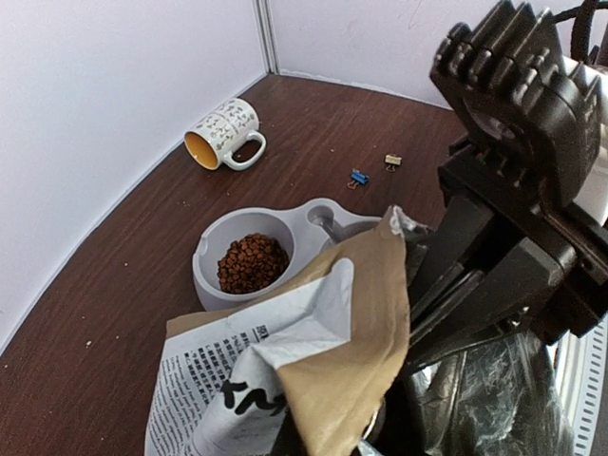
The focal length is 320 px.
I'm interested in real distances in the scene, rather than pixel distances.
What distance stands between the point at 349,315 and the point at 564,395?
368 millimetres

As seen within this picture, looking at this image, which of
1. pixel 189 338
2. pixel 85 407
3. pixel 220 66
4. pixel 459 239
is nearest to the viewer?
pixel 459 239

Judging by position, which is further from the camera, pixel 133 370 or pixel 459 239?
pixel 133 370

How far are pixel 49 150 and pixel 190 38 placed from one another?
371mm

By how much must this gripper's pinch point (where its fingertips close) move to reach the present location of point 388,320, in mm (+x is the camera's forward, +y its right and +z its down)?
(2, 22, -28)

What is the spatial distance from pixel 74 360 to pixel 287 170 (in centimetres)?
46.0

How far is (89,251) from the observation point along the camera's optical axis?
18.72 inches

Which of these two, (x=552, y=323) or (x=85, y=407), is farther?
(x=85, y=407)

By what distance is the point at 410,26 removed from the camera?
22.43 inches

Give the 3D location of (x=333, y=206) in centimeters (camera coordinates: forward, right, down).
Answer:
(40.9, 2.8, -4.1)

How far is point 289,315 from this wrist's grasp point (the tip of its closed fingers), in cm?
5.6

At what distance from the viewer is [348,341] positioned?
95mm

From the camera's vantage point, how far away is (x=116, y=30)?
41.4cm

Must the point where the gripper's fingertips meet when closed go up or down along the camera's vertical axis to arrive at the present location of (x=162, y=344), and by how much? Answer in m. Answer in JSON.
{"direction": "down", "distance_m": 0.084}

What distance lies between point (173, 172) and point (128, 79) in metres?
0.21

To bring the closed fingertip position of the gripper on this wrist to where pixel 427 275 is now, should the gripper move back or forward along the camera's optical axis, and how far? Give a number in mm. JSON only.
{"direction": "forward", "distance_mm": 25}

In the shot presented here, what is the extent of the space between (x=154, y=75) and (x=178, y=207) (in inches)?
11.26

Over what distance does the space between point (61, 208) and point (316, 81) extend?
639 millimetres

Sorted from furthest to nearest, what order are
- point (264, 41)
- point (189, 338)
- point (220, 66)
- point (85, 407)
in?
point (264, 41)
point (220, 66)
point (85, 407)
point (189, 338)

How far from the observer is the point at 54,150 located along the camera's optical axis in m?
0.41

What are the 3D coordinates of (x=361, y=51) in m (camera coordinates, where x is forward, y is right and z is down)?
(0.677, 0.119, -0.450)

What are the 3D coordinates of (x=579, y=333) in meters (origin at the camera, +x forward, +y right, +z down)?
(0.106, 0.122, 0.044)

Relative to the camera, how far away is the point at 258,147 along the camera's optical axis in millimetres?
579

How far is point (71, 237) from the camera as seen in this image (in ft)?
1.59

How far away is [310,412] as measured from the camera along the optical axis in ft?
0.20

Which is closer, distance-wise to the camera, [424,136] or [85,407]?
[85,407]

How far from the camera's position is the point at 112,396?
32.5 centimetres
